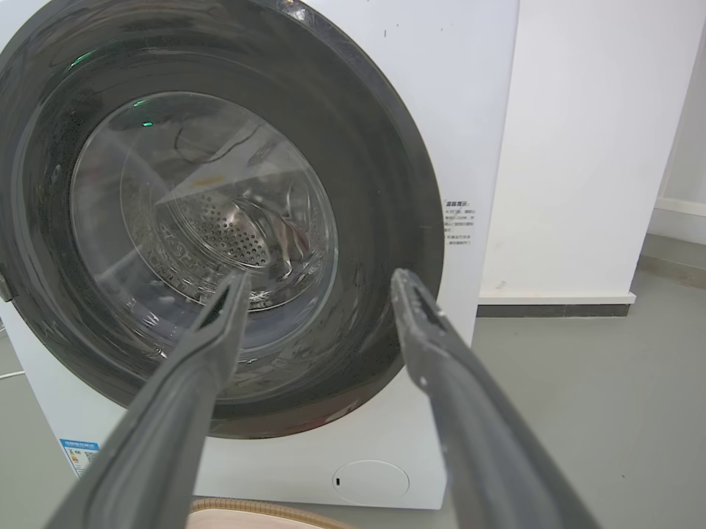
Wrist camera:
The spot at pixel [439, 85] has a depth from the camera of 0.31 metres.
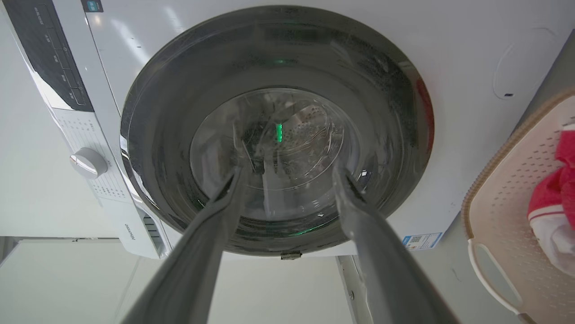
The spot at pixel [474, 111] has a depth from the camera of 0.38 metres.
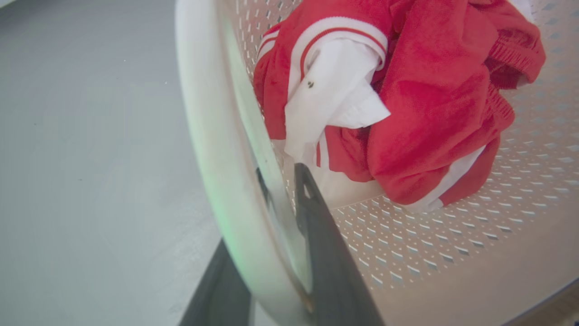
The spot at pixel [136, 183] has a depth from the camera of 0.23 metres.
